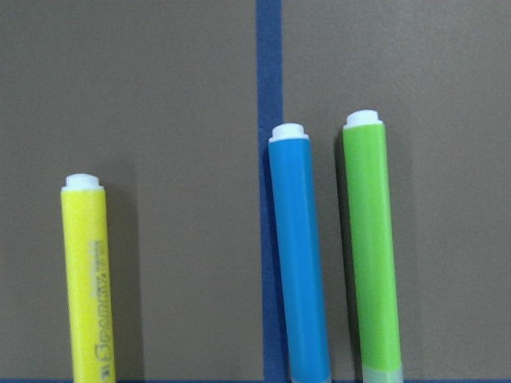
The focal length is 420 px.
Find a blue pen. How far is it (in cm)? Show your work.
Position in the image: (290, 155)
Edge pixels: (282, 284), (321, 281)
Span in the image = √((321 − 282)² + (284 − 281)²) = 39 px
Physical span ≈ 1.4 cm
Distance = focal length × physical span ÷ span in the image = 420 × 1.4 ÷ 39 = 15.1 cm
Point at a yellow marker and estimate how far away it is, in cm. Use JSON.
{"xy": [82, 195], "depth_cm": 15.5}
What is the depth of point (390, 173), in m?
0.168
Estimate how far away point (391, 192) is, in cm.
16.8
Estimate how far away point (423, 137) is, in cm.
16.7
